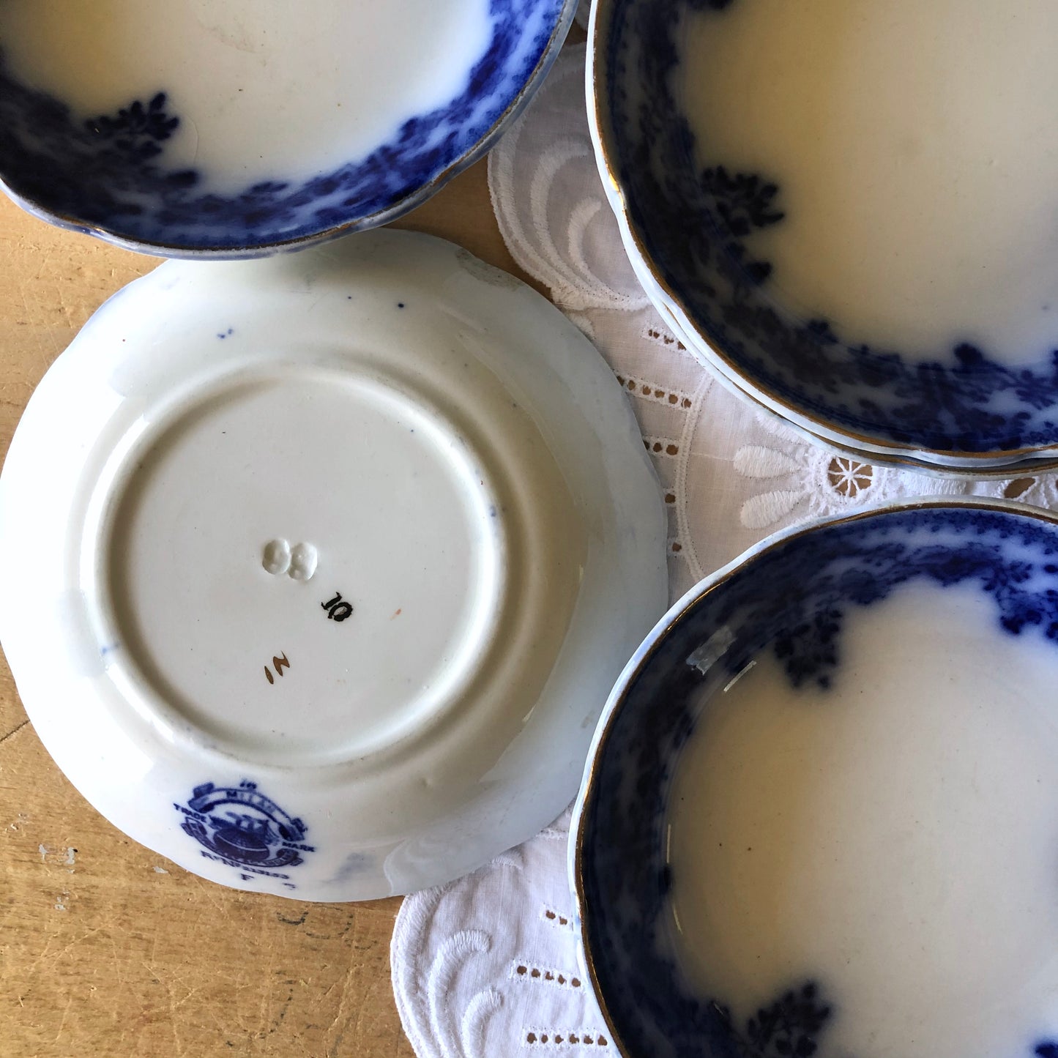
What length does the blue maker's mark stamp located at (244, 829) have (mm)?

roughly 27 millimeters

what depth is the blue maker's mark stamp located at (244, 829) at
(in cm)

roughly 27.6 centimeters

